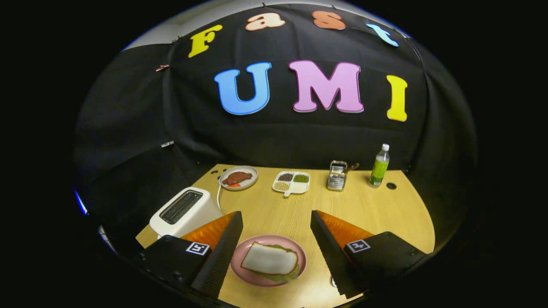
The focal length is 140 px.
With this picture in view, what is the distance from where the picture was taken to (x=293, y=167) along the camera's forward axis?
787 mm

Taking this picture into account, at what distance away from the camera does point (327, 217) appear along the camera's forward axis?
12.3 cm

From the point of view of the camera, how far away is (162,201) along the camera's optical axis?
0.71 metres

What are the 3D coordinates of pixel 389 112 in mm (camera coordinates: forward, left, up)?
(499, -556, 272)

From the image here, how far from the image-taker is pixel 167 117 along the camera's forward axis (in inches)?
29.00

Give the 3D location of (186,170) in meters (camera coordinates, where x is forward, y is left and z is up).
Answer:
(0.940, 0.724, -0.095)

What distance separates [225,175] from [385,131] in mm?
889

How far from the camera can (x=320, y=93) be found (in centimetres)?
54.9

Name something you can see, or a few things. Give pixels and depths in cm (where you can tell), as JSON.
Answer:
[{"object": "table", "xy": [368, 205], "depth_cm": 41.8}, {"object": "white toaster", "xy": [185, 211], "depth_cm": 27.3}, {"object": "green bottle", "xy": [379, 167], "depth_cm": 44.7}, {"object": "pink plate", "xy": [248, 273]}, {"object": "small metal rack", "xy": [337, 175], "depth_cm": 51.7}]

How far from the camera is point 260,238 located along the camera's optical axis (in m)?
0.34

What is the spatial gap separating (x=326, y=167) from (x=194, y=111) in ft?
2.96

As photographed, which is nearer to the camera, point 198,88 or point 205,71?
point 205,71

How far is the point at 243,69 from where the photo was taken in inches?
21.64

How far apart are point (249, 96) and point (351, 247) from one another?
2.412 feet

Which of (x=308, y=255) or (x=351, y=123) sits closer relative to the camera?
(x=308, y=255)

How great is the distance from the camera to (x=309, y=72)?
1.662 ft

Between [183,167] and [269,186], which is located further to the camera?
[183,167]

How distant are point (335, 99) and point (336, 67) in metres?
0.18
